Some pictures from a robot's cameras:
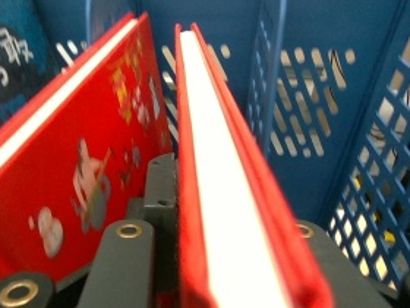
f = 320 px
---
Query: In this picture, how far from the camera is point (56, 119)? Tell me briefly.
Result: Approximately 7.7 cm.
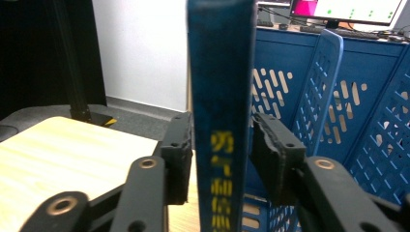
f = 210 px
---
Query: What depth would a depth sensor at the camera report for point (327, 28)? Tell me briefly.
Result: It's about 146.9 cm away.
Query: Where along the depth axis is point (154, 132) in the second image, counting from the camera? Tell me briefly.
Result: Estimated at 151.5 cm.
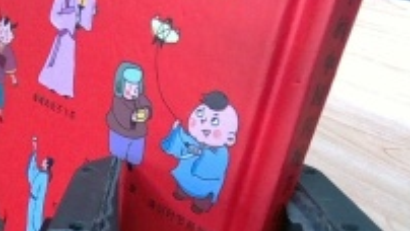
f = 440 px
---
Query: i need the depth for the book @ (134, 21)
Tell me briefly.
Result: I'd say 9.0 cm.
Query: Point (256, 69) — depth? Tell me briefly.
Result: Approximately 7.5 cm.
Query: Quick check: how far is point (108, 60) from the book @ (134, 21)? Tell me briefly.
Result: approx 1.1 cm
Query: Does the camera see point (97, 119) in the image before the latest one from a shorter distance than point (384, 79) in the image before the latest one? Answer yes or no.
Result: no
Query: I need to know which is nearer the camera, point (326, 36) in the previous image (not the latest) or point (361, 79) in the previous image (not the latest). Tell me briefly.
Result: Point (326, 36) in the previous image (not the latest) sits closer.
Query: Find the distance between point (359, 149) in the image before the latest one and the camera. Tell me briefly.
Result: Approximately 25.6 cm.
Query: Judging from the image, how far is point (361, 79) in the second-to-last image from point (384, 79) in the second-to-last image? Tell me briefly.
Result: Estimated: 2.1 cm.
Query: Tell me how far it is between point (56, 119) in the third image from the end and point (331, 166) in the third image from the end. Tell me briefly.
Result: It's about 24.3 cm.
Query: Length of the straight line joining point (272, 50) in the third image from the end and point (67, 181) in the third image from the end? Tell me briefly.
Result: Close to 10.4 cm.
